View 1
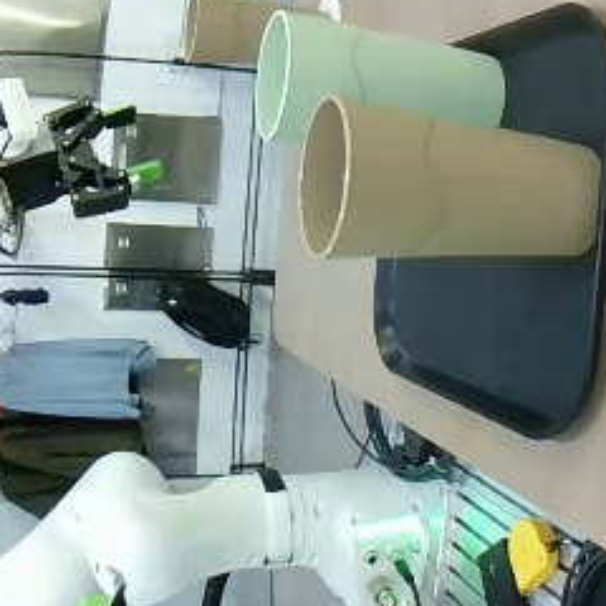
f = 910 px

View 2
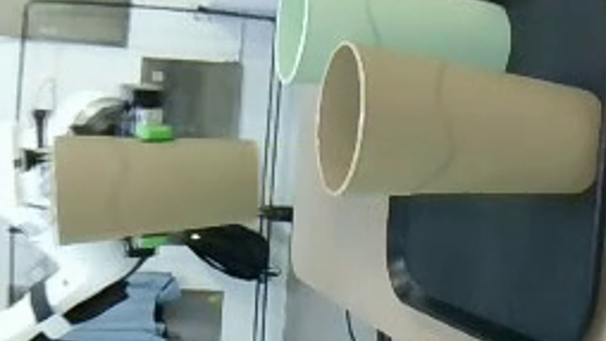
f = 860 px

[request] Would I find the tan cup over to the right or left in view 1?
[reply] Right
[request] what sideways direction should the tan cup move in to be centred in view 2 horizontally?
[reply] Left
